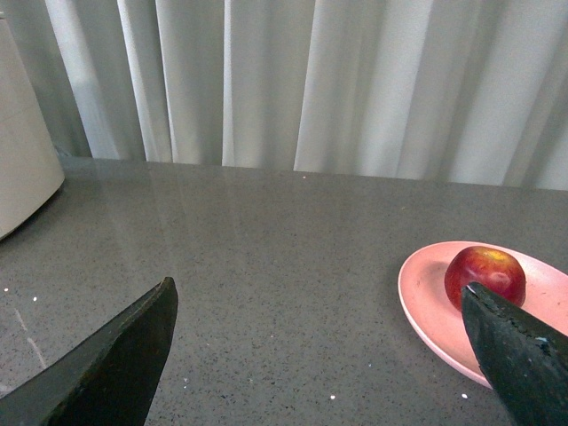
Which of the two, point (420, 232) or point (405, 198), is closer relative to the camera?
point (420, 232)

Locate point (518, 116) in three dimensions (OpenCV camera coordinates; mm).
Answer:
(414, -179, 618)

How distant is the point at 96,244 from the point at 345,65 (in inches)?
20.28

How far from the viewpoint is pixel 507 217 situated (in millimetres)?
592

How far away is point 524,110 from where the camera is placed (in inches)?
24.07

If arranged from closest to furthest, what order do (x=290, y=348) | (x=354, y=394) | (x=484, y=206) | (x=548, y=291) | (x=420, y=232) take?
(x=354, y=394)
(x=290, y=348)
(x=548, y=291)
(x=420, y=232)
(x=484, y=206)

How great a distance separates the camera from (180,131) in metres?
0.747

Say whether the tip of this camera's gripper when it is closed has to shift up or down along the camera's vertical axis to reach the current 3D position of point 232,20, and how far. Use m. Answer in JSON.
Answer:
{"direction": "up", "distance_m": 0.359}

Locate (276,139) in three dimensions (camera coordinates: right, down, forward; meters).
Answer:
(-0.015, -0.166, 0.749)

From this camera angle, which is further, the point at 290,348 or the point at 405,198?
the point at 405,198

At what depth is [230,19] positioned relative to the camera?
60.0cm

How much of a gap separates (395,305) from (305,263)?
132 mm

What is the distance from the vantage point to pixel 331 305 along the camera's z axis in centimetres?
42.1

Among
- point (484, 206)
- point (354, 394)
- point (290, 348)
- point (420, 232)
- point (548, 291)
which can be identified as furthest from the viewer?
point (484, 206)

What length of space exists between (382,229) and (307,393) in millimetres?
310

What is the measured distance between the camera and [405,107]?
2.087ft

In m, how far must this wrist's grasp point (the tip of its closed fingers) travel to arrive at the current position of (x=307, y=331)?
0.305

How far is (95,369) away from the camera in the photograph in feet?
0.215

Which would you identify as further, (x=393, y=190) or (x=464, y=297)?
(x=393, y=190)

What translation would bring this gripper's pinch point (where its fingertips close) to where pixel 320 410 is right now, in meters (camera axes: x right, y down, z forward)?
(0.024, 0.149, 0.211)

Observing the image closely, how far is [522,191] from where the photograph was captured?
26.70 inches

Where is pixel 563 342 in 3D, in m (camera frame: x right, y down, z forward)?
(0.058, 0.026, 0.073)

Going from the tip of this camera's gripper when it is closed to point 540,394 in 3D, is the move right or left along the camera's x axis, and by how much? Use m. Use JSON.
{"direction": "right", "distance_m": 0.045}

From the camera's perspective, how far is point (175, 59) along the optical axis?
65.2 centimetres

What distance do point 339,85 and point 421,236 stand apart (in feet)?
1.033

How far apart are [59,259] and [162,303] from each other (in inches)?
19.81

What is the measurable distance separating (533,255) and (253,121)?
1.746ft
